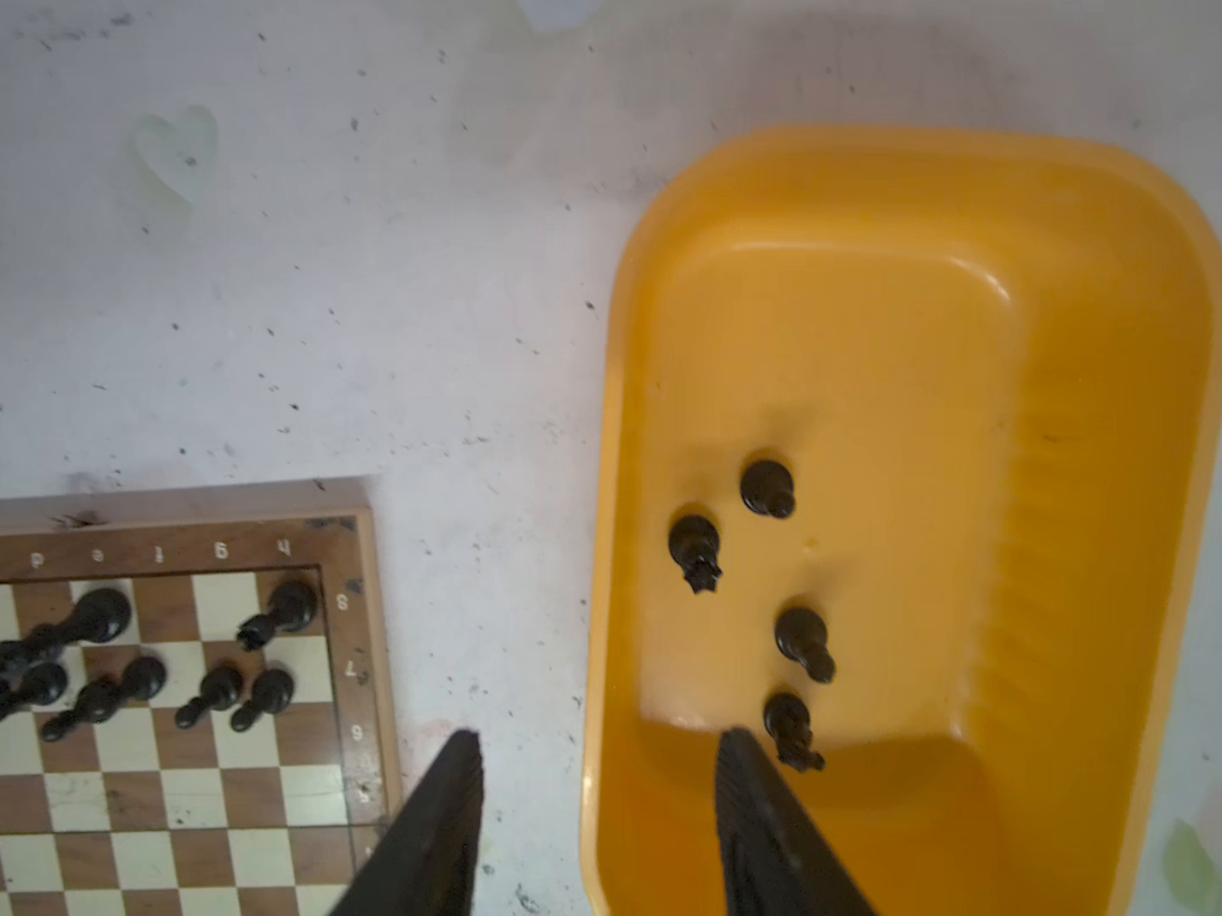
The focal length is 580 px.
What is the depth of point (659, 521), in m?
0.226
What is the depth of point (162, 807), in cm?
23.9
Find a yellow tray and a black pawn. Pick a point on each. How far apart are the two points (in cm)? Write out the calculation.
Yellow tray: pixel (942, 314), depth ≈ 21.2 cm
Black pawn: pixel (274, 686), depth ≈ 22.5 cm
Offset across the image ≈ 28.6 cm
Depth offset = 22.5 − 21.2 = 1.3 cm
Straight-line distance = √(offset across the image² + depth offset²) = √(28.6² + 1.3²) = 28.6 cm
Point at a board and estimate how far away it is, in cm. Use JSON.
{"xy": [143, 817], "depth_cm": 24.0}
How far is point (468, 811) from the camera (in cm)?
7.8
